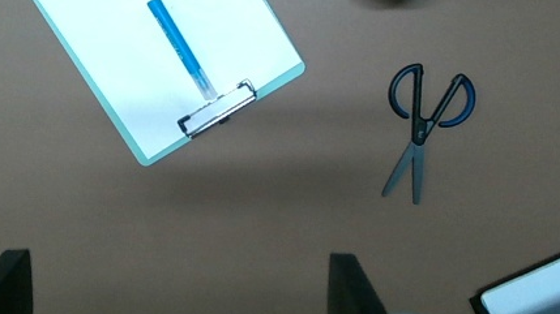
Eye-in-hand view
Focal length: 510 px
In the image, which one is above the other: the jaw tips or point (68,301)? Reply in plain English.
The jaw tips appear above point (68,301) in the image.
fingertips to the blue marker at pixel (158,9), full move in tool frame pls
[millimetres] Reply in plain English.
Shift 51 mm left, 94 mm up and 401 mm forward.
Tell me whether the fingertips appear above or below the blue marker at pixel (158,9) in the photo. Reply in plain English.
In the photo, the fingertips are below the blue marker at pixel (158,9).
